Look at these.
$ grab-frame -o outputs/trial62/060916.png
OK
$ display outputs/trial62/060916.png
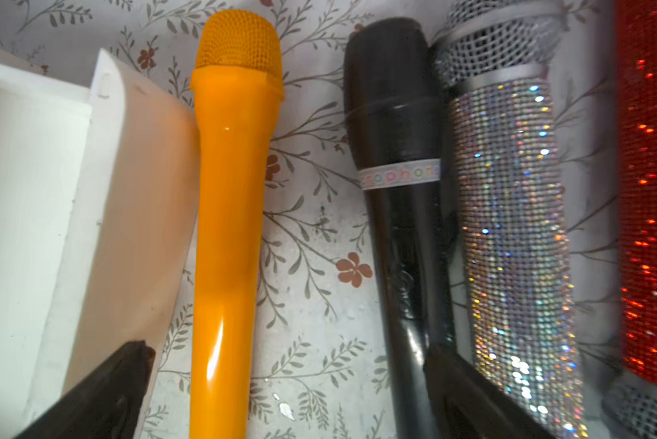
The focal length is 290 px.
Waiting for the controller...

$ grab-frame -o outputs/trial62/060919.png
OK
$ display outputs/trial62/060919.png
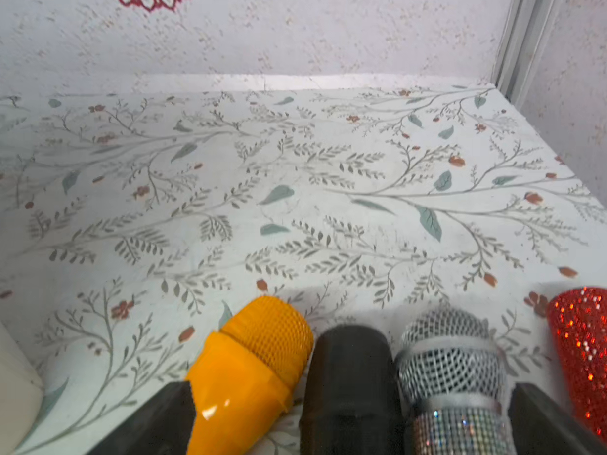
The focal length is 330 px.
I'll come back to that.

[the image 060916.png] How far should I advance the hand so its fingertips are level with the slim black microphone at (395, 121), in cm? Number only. 6.8
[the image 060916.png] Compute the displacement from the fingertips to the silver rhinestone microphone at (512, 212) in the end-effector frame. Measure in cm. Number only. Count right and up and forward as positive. +9.8, +2.5, +4.9
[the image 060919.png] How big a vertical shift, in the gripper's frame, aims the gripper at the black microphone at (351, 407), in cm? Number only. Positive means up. -3.9
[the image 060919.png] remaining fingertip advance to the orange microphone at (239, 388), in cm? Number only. 3.2
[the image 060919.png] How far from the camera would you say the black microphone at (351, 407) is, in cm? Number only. 13.6
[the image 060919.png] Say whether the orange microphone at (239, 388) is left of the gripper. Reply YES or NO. YES
